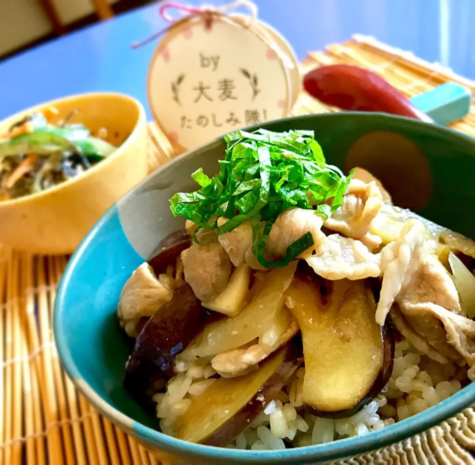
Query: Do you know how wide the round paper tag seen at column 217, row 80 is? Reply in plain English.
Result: A grasp on the round paper tag seen at column 217, row 80 requires a jaw opening of about 0.063 meters.
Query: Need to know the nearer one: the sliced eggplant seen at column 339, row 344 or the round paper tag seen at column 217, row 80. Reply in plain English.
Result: Looking at the sliced eggplant seen at column 339, row 344 and the round paper tag seen at column 217, row 80, the camera sits closer to the sliced eggplant.
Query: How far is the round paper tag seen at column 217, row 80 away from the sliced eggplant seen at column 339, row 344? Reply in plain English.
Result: A string stretched from the round paper tag seen at column 217, row 80 to the sliced eggplant seen at column 339, row 344 would measure 0.157 meters.
